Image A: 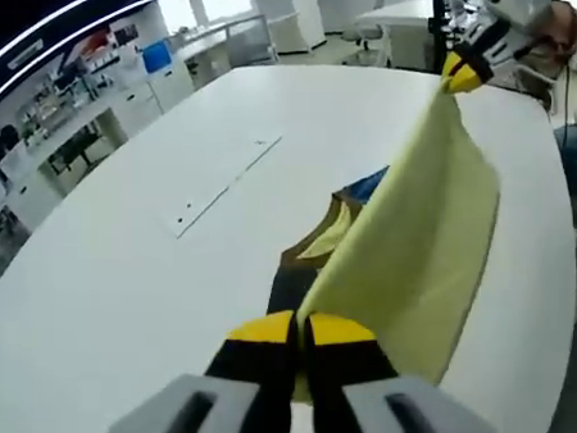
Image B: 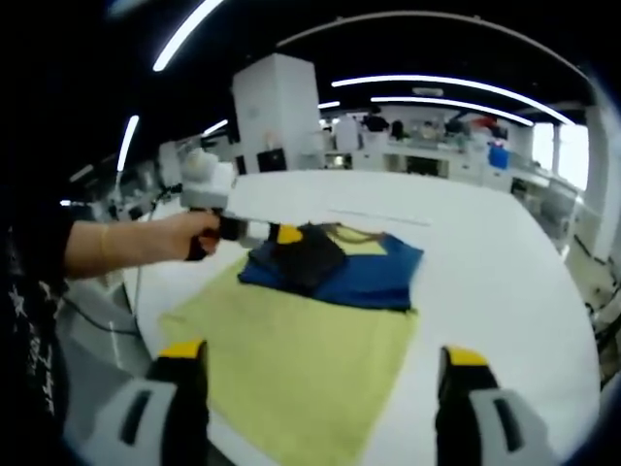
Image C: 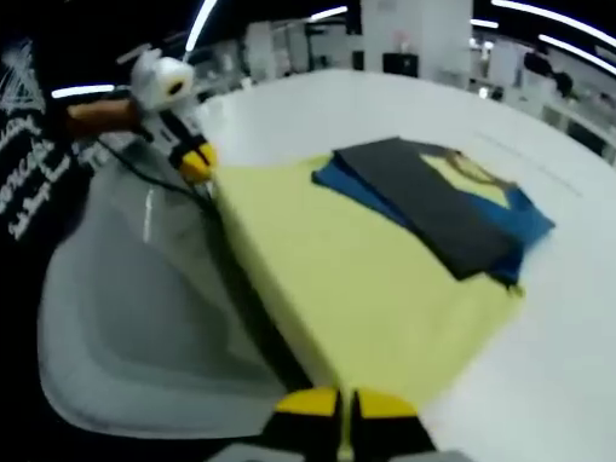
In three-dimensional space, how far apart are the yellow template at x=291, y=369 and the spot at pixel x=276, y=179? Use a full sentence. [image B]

The Euclidean distance from the yellow template at x=291, y=369 to the spot at pixel x=276, y=179 measures 46.3 inches.

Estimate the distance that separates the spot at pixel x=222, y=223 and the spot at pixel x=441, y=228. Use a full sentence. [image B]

The vector from the spot at pixel x=222, y=223 to the spot at pixel x=441, y=228 has a length of 18.9 inches.

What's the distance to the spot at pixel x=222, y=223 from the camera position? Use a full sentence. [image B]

The depth of the spot at pixel x=222, y=223 is 9.2 inches.

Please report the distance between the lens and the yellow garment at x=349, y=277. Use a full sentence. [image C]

Along the camera's viewing axis, the yellow garment at x=349, y=277 is 6.8 inches out.

